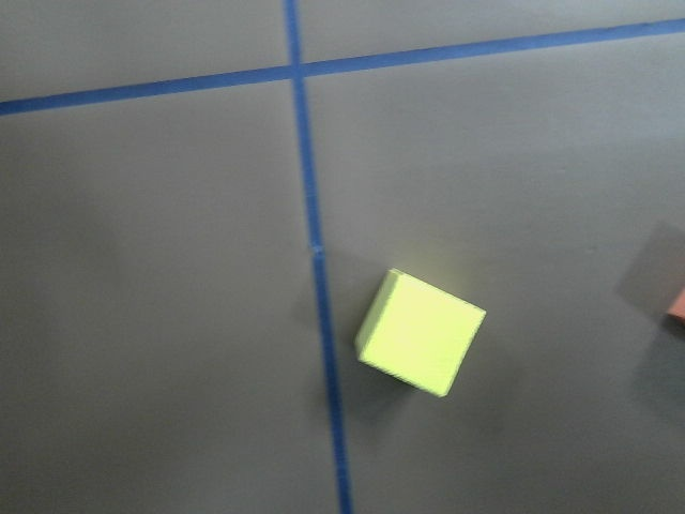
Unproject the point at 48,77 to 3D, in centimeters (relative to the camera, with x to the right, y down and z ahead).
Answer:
(-21.5, -13.3, 36.2)

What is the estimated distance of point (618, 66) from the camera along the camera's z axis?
368mm

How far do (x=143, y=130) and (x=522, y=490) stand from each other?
39.1 centimetres

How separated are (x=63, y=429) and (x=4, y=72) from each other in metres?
0.27

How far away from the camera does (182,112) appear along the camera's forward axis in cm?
36.4

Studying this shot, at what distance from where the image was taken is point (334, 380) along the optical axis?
1.223 feet

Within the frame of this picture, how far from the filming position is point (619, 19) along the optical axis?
36.7 centimetres

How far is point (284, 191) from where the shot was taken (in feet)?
1.21

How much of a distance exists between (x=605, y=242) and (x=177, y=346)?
0.33m

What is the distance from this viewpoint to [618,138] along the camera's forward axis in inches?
14.55

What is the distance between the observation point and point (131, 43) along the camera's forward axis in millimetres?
362

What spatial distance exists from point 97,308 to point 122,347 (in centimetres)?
3.4

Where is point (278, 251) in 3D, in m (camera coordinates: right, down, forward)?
(-0.048, -0.007, 0.369)

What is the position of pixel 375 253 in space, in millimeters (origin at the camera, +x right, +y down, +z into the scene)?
(24, -5, 370)

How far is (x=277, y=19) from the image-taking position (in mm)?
363

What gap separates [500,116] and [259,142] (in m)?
0.18

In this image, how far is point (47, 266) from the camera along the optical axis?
0.37 m

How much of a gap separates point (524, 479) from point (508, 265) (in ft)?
0.54
